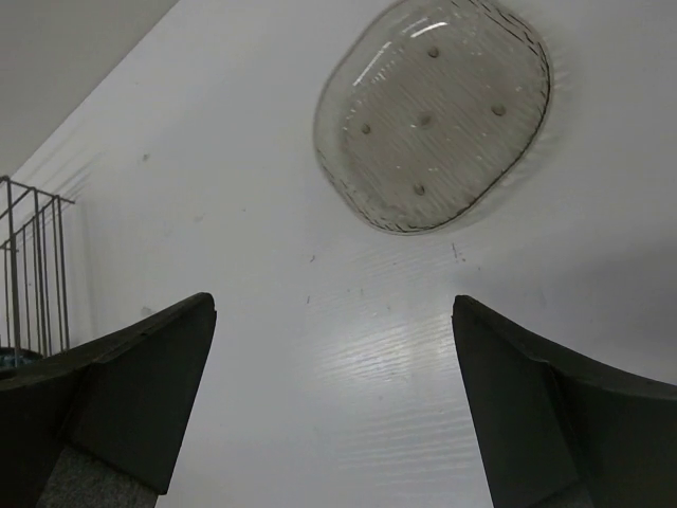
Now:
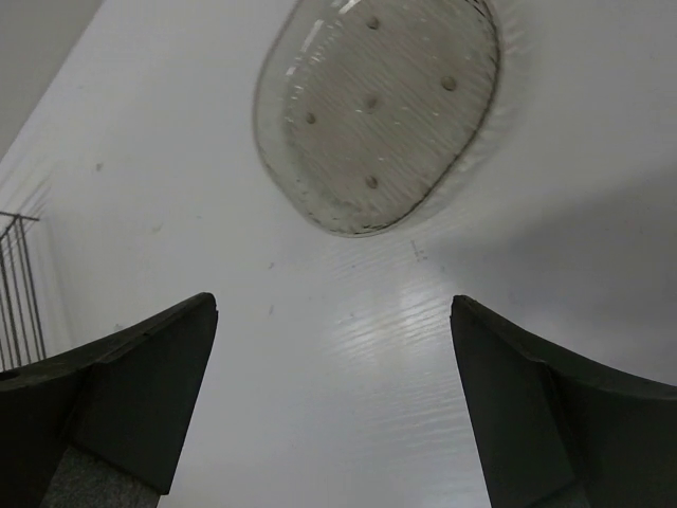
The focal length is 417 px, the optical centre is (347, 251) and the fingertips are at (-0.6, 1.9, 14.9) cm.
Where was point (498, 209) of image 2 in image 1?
[536, 221]
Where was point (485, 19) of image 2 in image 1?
[537, 57]
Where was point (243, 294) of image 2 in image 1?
[278, 284]
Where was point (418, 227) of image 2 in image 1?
[460, 231]
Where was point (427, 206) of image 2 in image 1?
[471, 214]
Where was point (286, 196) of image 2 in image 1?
[339, 194]
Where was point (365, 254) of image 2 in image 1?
[407, 253]
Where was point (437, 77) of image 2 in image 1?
[488, 103]
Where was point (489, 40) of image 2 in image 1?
[540, 76]
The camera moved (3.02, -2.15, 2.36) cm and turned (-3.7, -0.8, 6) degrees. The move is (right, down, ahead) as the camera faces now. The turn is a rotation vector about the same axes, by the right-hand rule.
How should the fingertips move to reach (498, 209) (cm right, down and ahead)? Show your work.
Match in image 1: (536, 221)
Lens distortion: small
With the camera's turn undone = (536, 221) rotated by (3.7, 0.8, -6) degrees = (539, 173)
Disparity in x = 539 - 498 = 41 px
Pixels from centre = 539 - 347 = 192 px
Depth = (focal length · move right - pixels from centre · move ahead) / disparity = (417 · 3.02 - 192 · 2.36) / 41 = (1259.34 - 453.12) / 41 = 806.22 / 41 = 19.7 cm
Right of the camera = (x - centre x) · depth / focal length = (498 - 347) · 19.7 / 417 = 7.1 cm
Down from the camera = (y - centre y) · depth / focal length = (209 - 251) · 19.7 / 417 = -2.0 cm
Offset = (right, down, depth) - fingertips = (7.1, -2.0, 19.7) - (-0.6, 1.9, 14.9) = (7.7, -3.9, 4.8) cm
Between the fingers? no
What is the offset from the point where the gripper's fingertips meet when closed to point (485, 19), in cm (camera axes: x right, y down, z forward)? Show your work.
Match in image 1: (537, 57)
Lens distortion: small
With the camera's turn undone = (537, 57) rotated by (3.7, 0.8, -6) degrees = (527, 2)
Disparity in x = 527 - 485 = 42 px
Pixels from centre = 527 - 347 = 180 px
Depth = (focal length · move right - pixels from centre · move ahead) / disparity = (417 · 3.02 - 180 · 2.36) / 42 = (1259.34 - 424.8) / 42 = 834.54 / 42 = 19.9 cm
Right of the camera = (x - centre x) · depth / focal length = (485 - 347) · 19.9 / 417 = 6.6 cm
Down from the camera = (y - centre y) · depth / focal length = (19 - 251) · 19.9 / 417 = -11.1 cm
Offset = (right, down, depth) - fingertips = (6.6, -11.1, 19.9) - (-0.6, 1.9, 14.9) = (7.2, -13.0, 5.0) cm
Between the fingers? no
